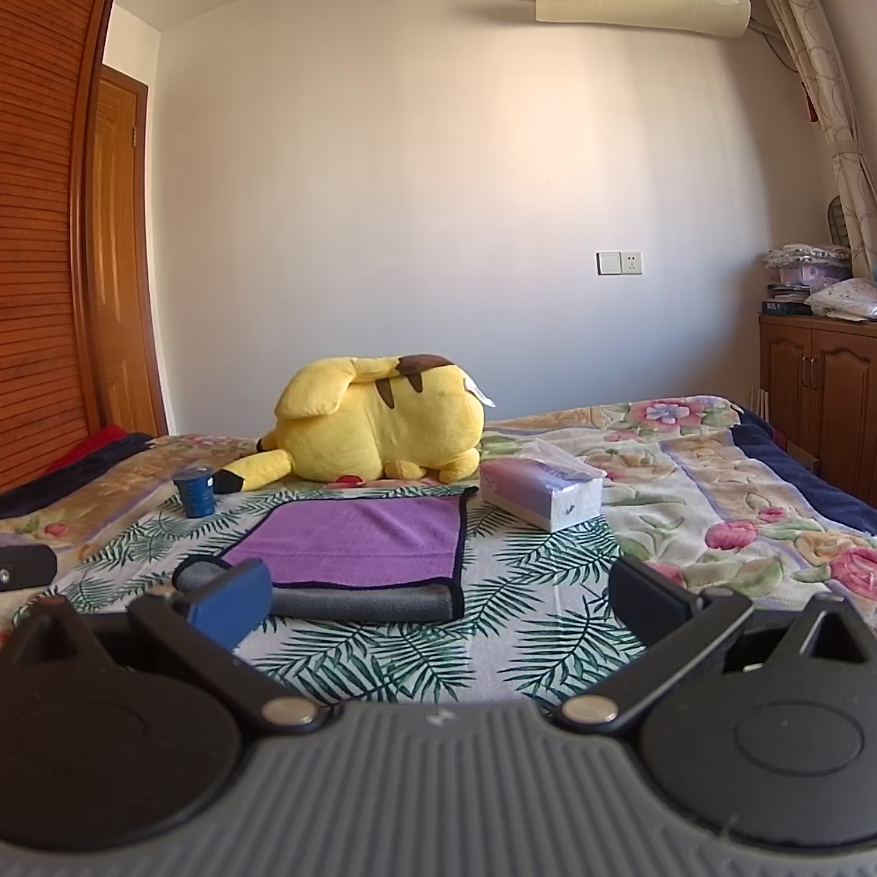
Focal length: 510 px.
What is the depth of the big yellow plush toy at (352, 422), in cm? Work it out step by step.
Real span ≈ 21.7 cm
Endpoints: (349, 357), (355, 475)
Span in pixels = √((355 − 349)² + (475 − 357)²) = 118 px
Depth = focal length × real span / span in pixels = 510 × 21.7 / 118 = 93.8 cm
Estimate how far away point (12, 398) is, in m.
0.758
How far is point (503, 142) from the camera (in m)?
1.668
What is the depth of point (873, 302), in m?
1.059
